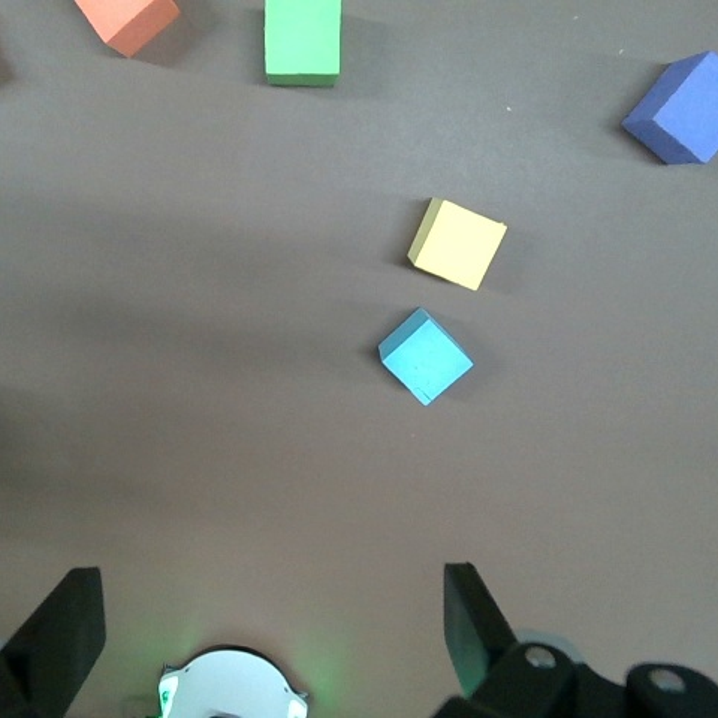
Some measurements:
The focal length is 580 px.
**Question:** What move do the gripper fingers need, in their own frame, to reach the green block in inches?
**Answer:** right 0.2 inches, up 11.1 inches, forward 12.8 inches

